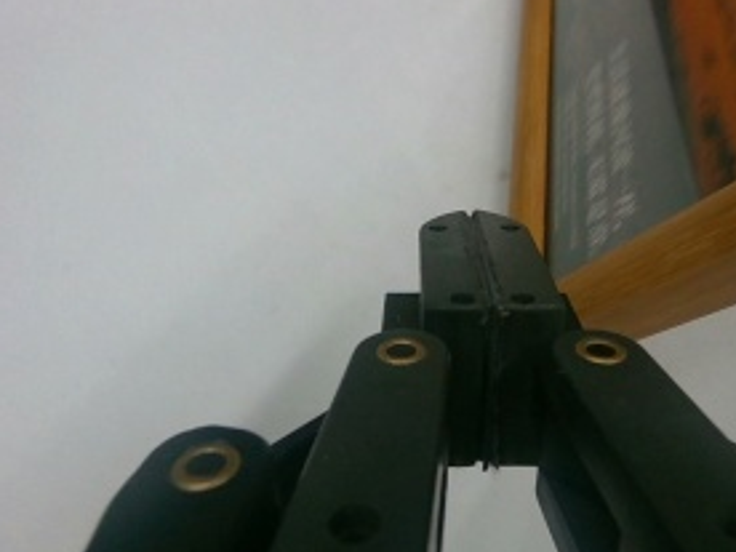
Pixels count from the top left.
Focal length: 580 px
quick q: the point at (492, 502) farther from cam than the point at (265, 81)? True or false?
False
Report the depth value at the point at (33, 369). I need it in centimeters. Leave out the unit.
16.4
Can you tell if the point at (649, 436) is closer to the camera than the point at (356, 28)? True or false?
True
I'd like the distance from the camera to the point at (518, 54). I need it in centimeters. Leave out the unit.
21.4
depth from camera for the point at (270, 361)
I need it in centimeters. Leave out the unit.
16.2
